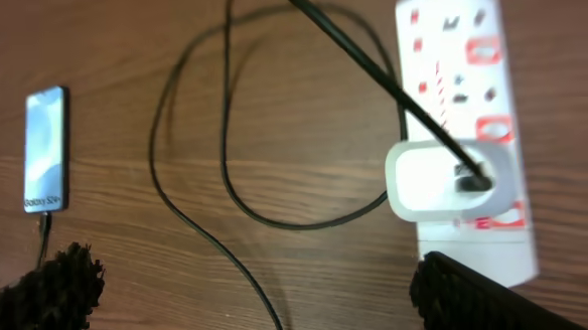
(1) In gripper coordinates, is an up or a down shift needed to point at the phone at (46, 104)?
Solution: Down.
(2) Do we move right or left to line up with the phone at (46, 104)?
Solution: Left.
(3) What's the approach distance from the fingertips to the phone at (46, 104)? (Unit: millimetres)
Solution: 335 mm.
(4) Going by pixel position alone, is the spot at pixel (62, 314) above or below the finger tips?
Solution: Below.
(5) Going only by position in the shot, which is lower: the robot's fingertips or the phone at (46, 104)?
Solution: The robot's fingertips.
